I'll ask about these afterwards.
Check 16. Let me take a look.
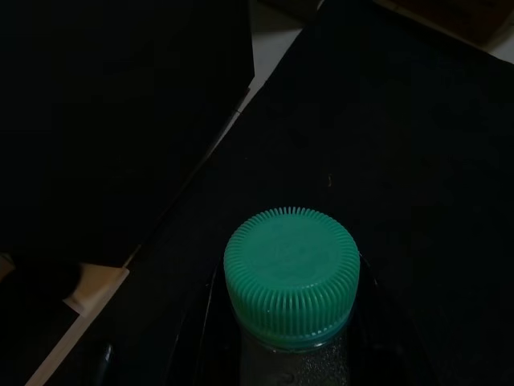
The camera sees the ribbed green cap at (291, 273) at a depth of 6.7 cm.
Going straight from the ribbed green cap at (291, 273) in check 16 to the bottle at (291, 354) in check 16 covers 1.9 cm.
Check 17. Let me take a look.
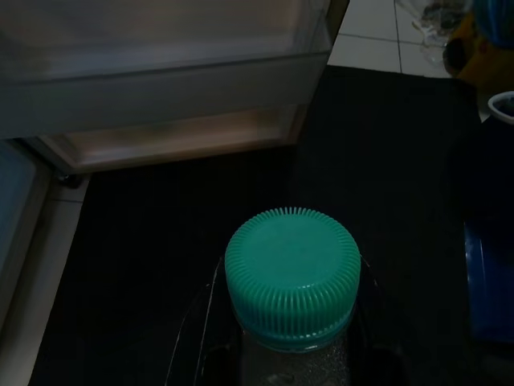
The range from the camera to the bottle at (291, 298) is 6.2 cm.
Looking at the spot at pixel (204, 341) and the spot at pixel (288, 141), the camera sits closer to the spot at pixel (204, 341).
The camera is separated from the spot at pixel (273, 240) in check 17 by 7.3 cm.
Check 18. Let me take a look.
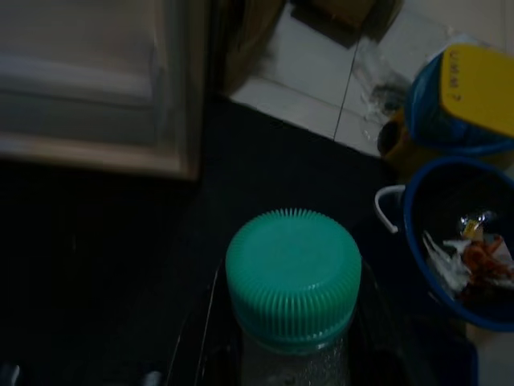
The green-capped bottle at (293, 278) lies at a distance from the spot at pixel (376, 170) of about 89.7 cm.
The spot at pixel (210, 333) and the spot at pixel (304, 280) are 2.5 cm apart.
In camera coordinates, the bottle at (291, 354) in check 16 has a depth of 7.2 cm.
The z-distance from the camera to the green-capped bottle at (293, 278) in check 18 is 6.4 cm.
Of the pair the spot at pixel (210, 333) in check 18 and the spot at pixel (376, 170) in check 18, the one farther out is the spot at pixel (376, 170) in check 18.
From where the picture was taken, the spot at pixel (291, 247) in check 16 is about 7.3 cm away.
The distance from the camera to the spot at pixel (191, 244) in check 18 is 70.2 cm.
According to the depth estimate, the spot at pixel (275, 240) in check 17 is 7.2 cm from the camera.
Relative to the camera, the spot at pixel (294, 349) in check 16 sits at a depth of 7.1 cm.
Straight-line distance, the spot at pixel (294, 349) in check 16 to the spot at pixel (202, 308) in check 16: 2.4 cm.
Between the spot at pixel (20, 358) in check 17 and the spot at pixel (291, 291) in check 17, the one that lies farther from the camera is the spot at pixel (20, 358) in check 17.
